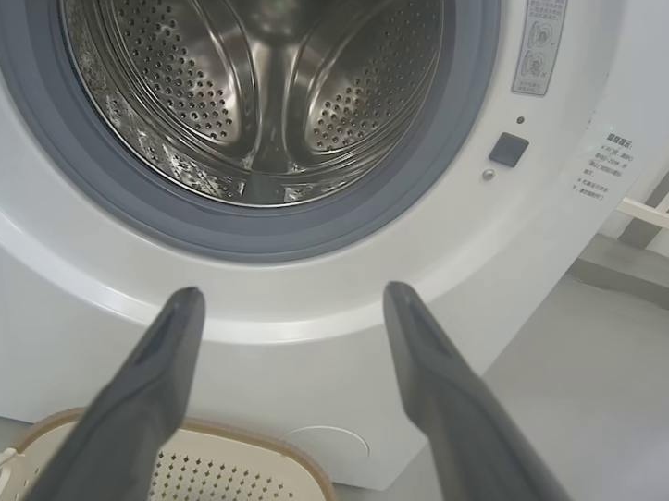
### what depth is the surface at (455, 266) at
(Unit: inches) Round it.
I'd estimate 15in.

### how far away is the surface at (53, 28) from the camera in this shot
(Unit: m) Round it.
I'd say 0.28m.

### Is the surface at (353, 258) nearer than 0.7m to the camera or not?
Yes.

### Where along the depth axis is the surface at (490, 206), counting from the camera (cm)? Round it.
It's about 36cm away.

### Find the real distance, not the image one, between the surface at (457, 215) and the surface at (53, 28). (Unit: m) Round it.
The distance is about 0.32m.

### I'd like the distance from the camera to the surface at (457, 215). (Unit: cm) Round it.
Close to 37cm.

